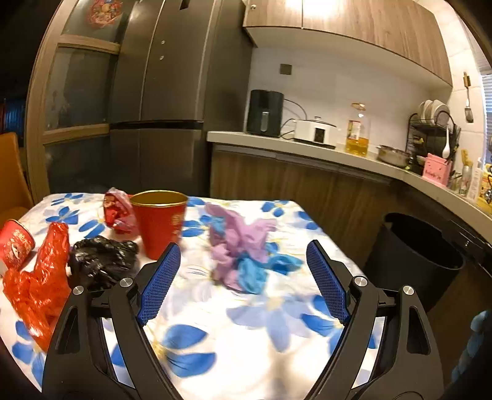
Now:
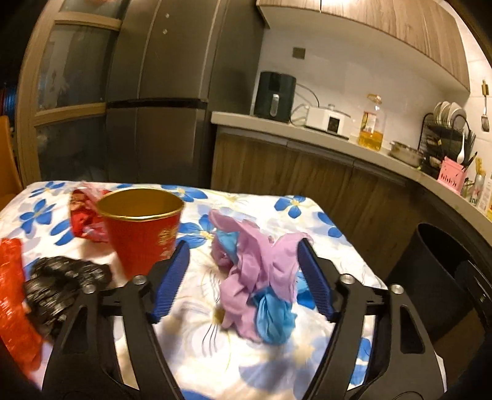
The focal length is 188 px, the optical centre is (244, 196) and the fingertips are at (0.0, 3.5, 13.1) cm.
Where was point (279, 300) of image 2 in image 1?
[254, 261]
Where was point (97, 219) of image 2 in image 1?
[123, 215]
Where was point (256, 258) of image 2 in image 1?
[235, 230]
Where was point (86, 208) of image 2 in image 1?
[116, 206]
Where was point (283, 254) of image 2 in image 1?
[254, 229]
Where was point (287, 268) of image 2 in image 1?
[257, 238]
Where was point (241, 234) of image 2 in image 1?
[226, 217]
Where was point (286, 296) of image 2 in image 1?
[258, 257]
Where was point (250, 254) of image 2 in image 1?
[232, 228]
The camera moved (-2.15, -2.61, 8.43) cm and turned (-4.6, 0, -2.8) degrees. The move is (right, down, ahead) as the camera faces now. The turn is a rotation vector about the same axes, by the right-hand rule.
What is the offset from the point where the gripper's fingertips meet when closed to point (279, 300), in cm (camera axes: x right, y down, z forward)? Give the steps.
Match in image 1: (254, 261)
Lens distortion: too large to triangulate
Estimated depth ≈ 14.0 cm
Right of the camera ≈ 3.0 cm
Down from the camera ≈ 8.9 cm
Offset = (right, down, depth) - fingertips = (3.0, 8.9, 14.0) - (0.0, 3.5, 13.1) = (3.0, 5.4, 0.9) cm
Would closing now pinch that exact spot? no
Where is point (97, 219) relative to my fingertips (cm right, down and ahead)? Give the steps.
Match in image 1: (123, 215)
Lens distortion: too large to triangulate
Estimated depth ≈ 16.1 cm
Right of the camera ≈ -16.4 cm
Down from the camera ≈ 2.6 cm
Offset = (right, down, depth) - fingertips = (-16.4, 2.6, 16.1) - (0.0, 3.5, 13.1) = (-16.4, -0.9, 3.0) cm
Would closing now pinch that exact spot? no
